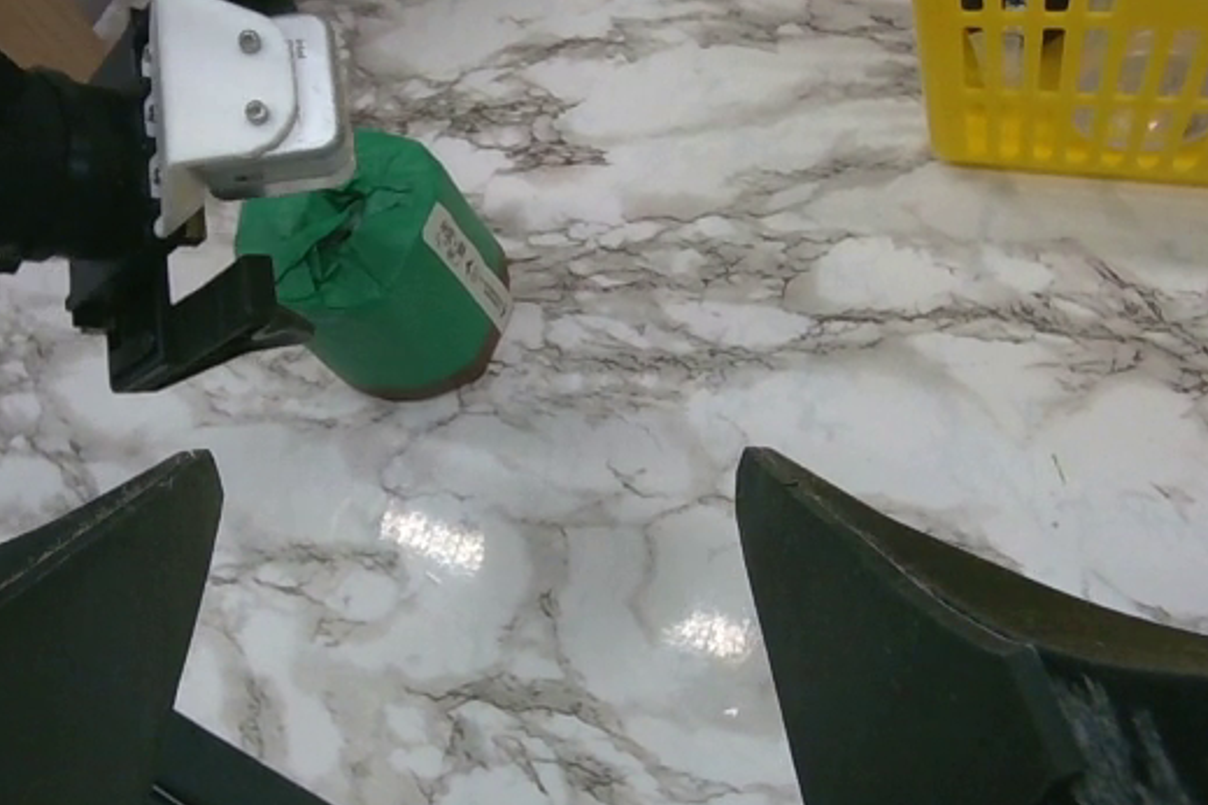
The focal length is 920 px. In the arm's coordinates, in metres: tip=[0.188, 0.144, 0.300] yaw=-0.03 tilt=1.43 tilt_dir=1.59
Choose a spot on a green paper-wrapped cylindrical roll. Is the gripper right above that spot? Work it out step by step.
Green paper-wrapped cylindrical roll: pixel (387, 259)
Going straight down, the gripper lands at: (727, 734)
Gap right in the image ≈ -0.113 m
Gap up in the image ≈ 0.196 m
Image right, in the arm's axes = (cos(yaw), sin(yaw)) = (cos(-0.03), sin(-0.03)) = (1.000, -0.030)
Image up, in the arm's axes = (-sin(yaw), cos(yaw)) = (0.030, 1.000)
Move = gap right * image right + gap up * image up = -0.113 * (1.000, -0.030) + 0.196 * (0.030, 1.000) = (-0.107, 0.199) m
Goal = tip + move = (0.188, 0.144) + (-0.107, 0.199) = (0.081, 0.343) m
Distance to move = sqrt((-0.107)^2 + 0.199^2) = 0.226 m
Lined up (within 0.02 m)? 0.226 >= 0.02, so no
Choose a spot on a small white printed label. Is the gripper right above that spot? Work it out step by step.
Small white printed label: pixel (448, 240)
Going straight down, the gripper lands at: (727, 734)
Gap right in the image ≈ -0.091 m
Gap up in the image ≈ 0.214 m
Image right, in the arm's axes = (cos(yaw), sin(yaw)) = (cos(-0.03), sin(-0.03)) = (1.000, -0.030)
Image up, in the arm's axes = (-sin(yaw), cos(yaw)) = (0.030, 1.000)
Move = gap right * image right + gap up * image up = -0.091 * (1.000, -0.030) + 0.214 * (0.030, 1.000) = (-0.085, 0.217) m
Goal = tip + move = (0.188, 0.144) + (-0.085, 0.217) = (0.103, 0.361) m
Distance to move = sqrt((-0.085)^2 + 0.217^2) = 0.233 m
Lined up (within 0.02 m)? 0.233 >= 0.02, so no
